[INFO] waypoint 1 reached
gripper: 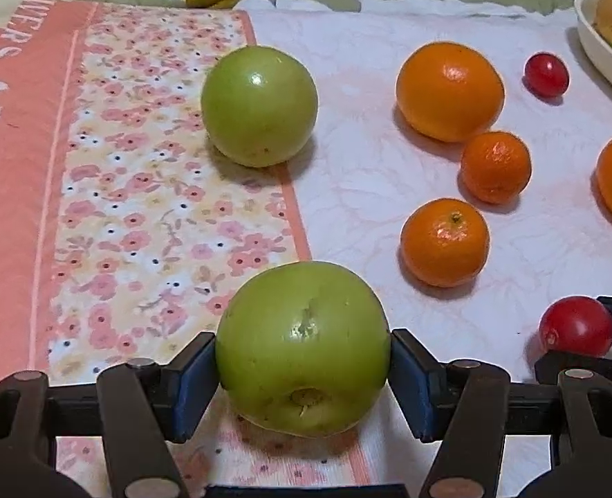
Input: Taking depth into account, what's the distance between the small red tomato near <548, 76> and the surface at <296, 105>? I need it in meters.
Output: 0.194 metres.
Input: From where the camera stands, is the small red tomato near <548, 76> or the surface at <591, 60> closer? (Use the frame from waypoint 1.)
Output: The small red tomato near <548, 76>.
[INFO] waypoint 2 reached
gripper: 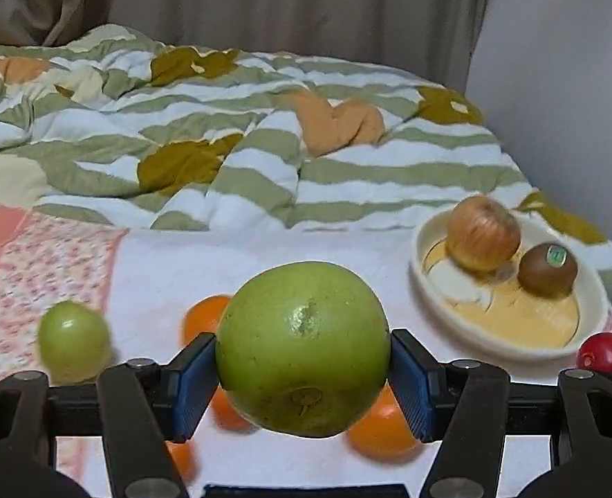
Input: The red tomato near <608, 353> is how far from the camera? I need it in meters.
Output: 0.196 metres.
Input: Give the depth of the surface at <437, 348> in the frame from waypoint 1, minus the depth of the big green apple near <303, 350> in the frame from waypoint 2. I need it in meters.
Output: 0.074 metres.
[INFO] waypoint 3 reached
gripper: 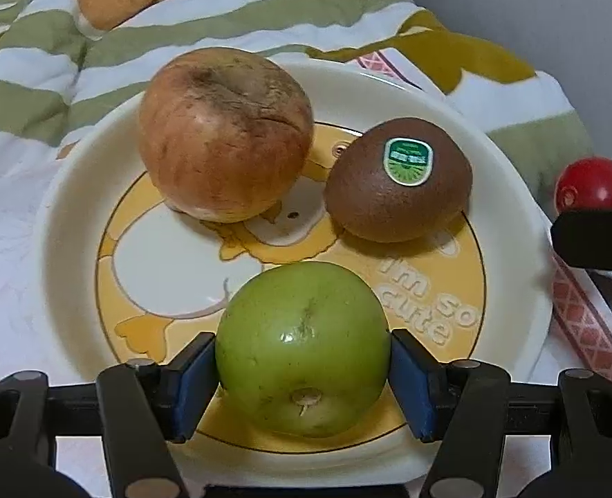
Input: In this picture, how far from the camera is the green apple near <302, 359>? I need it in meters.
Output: 0.131 metres.
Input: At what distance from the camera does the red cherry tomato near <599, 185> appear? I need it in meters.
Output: 0.144 metres.
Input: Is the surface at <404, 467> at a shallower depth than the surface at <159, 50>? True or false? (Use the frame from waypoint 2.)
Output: True.
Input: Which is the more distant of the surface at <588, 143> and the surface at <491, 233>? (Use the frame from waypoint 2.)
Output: The surface at <588, 143>.
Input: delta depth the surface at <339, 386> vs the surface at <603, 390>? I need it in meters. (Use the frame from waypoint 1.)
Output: 0.043 metres.
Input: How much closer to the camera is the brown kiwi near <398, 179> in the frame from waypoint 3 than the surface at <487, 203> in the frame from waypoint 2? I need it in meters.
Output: 0.268 metres.
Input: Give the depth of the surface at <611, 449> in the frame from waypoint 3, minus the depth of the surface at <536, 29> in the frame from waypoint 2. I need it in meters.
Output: -1.064 metres.
